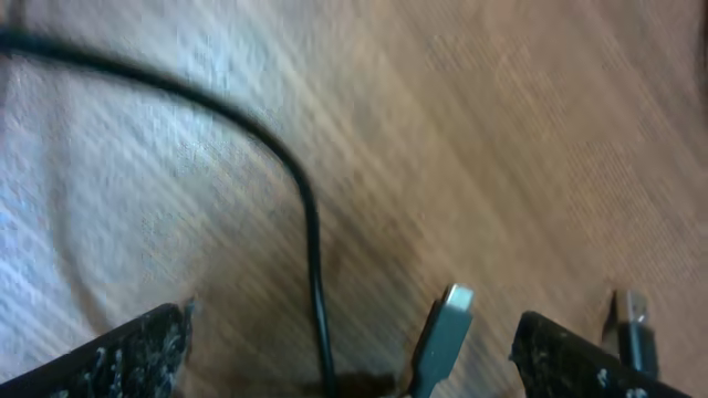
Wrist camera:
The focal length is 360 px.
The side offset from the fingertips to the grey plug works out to 33 millimetres right.
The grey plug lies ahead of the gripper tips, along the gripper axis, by 20 millimetres.
